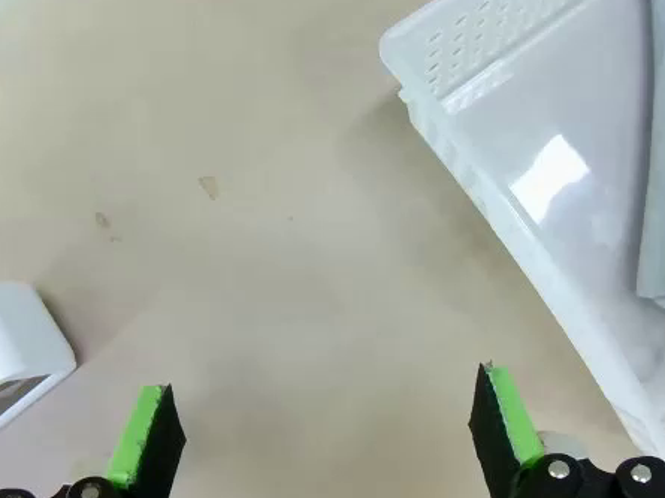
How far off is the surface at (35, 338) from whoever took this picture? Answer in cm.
22.4 cm
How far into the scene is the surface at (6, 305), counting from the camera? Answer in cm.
21.5 cm
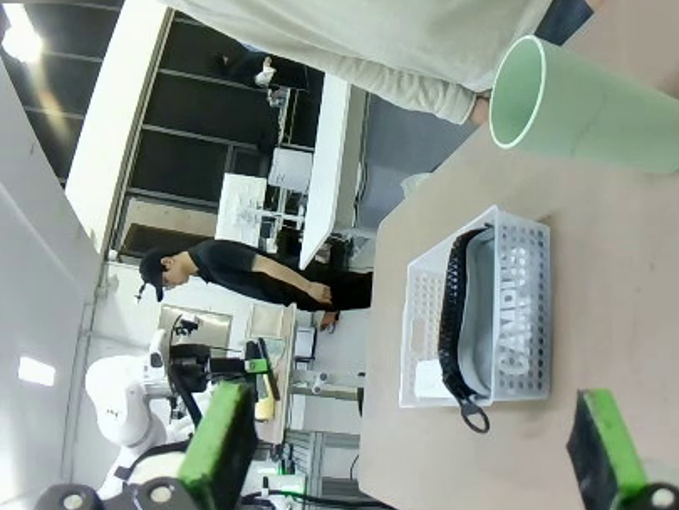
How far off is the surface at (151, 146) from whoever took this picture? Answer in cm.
588.4 cm
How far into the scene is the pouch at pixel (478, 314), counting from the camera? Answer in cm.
63.6 cm
